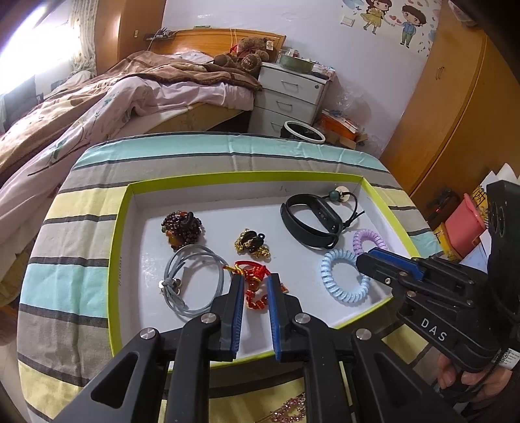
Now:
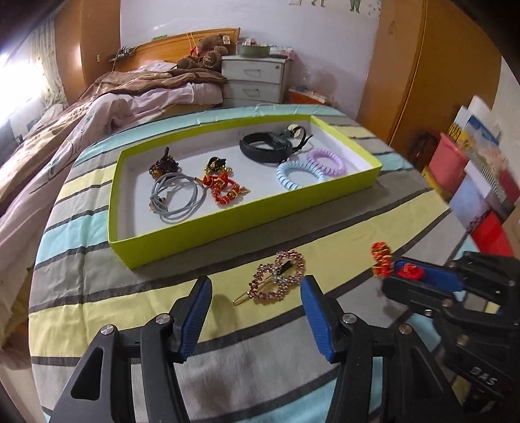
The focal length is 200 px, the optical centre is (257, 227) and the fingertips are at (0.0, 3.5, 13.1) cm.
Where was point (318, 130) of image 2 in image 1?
[366, 198]
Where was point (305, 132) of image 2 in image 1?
[356, 203]
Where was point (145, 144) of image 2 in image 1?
[163, 182]
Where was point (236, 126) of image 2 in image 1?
[280, 179]
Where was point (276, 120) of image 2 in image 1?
[325, 178]
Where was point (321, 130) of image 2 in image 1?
[369, 200]
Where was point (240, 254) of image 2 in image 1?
[260, 378]
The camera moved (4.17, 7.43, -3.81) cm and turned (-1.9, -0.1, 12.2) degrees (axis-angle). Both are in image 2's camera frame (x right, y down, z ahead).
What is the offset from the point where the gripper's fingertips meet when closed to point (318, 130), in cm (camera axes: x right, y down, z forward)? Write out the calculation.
Match in image 1: (366, 198)
Lens distortion: too large to triangulate
Depth by eye ~ 27.3 cm
Right of the camera ~ 9.3 cm
Down from the camera ~ -15.0 cm
From the fingertips = (right, down, depth) - fingertips = (9.3, -15.0, 27.3) - (0.0, 3.5, 13.1) = (9.3, -18.5, 14.2) cm
Between the fingers? no
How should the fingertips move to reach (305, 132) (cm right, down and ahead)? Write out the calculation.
Match in image 1: (356, 203)
Lens distortion: too large to triangulate
Depth by eye ~ 25.0 cm
Right of the camera ~ 6.5 cm
Down from the camera ~ -13.2 cm
From the fingertips = (right, down, depth) - fingertips = (6.5, -13.2, 25.0) - (0.0, 3.5, 13.1) = (6.5, -16.7, 11.9) cm
Between the fingers? no
